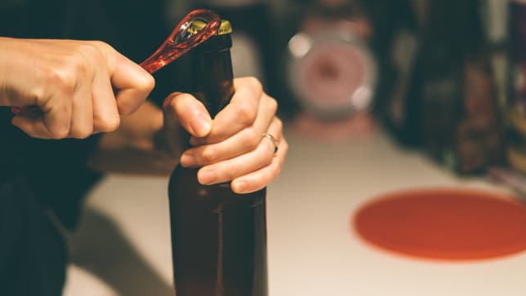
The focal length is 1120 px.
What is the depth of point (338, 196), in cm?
117.3
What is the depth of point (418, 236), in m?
1.037
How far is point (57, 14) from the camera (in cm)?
105.1
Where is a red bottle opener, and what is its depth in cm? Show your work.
Location: (170, 46)
Edges: (14, 112), (219, 19)
Size in pixels = √((219 − 14)² + (112 − 19)²) = 225 px
Actual size ≈ 16.0 cm
Distance = focal length × actual size ÷ size in pixels = 1120 × 16.0 ÷ 225 = 79.6 cm
